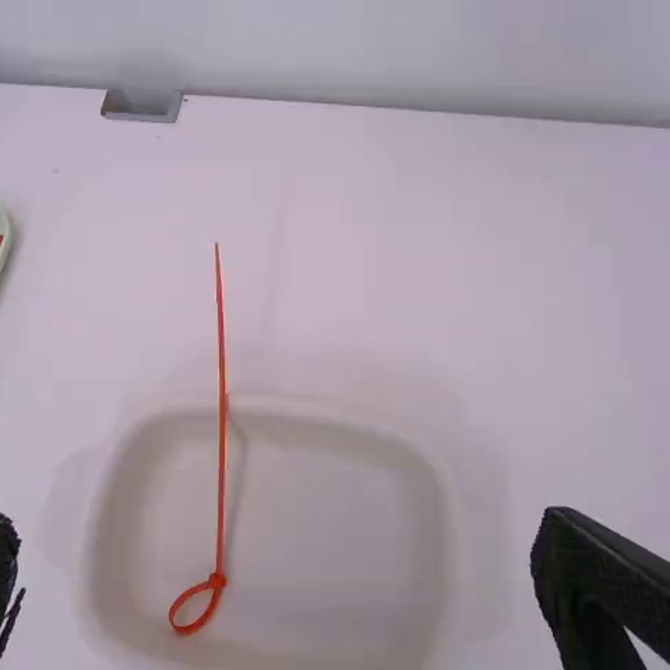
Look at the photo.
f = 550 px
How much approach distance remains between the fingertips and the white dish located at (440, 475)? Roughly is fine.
16 cm.

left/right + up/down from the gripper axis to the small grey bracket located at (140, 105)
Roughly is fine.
11 cm to the left, then 5 cm up.

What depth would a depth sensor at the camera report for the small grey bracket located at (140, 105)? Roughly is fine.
45 cm.

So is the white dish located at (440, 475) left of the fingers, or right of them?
Right.

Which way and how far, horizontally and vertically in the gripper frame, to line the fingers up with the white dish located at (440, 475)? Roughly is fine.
8 cm to the right, then 11 cm down.

